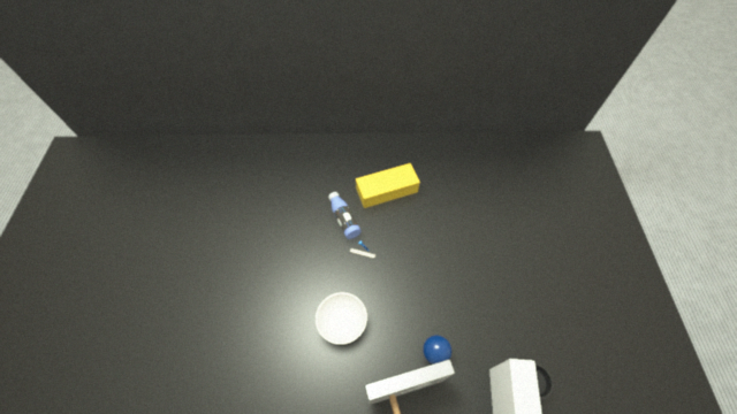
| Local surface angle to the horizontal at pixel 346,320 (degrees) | 0 |
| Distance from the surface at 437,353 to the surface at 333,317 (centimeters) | 27.4 |
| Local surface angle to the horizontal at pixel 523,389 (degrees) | 0 |
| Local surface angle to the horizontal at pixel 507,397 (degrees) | 90 |
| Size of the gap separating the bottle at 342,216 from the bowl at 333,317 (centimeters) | 16.7 |
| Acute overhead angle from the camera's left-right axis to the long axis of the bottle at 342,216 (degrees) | 64 |
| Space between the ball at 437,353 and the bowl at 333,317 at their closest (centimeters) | 14.8 |
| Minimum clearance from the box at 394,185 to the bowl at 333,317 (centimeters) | 28.0 |
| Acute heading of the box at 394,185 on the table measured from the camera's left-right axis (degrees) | 19 |
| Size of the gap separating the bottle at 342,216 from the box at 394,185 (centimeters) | 4.7 |
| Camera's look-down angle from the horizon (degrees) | 59 |
